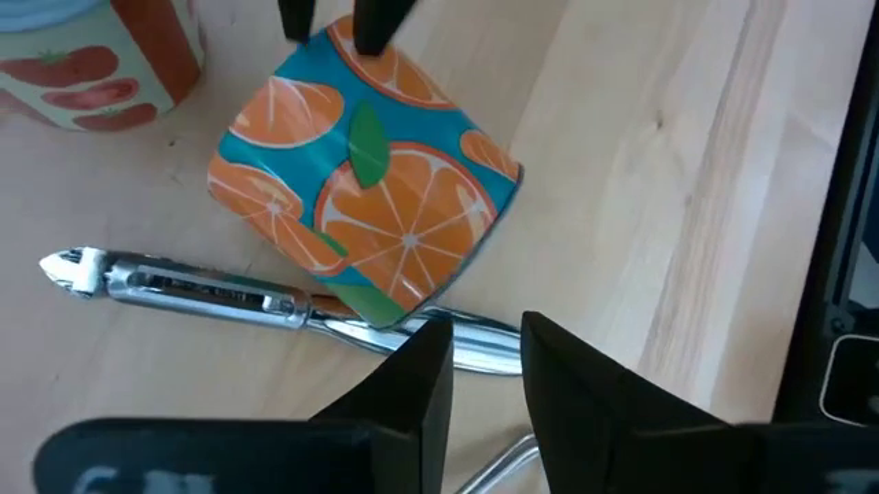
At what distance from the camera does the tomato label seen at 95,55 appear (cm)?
about 9.8 cm
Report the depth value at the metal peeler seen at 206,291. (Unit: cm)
about 13.1 cm
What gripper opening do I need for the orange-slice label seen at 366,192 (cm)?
about 6.2 cm
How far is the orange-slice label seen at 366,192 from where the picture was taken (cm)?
about 10.3 cm
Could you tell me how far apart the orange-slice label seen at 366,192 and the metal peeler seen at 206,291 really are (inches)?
about 2.5 in
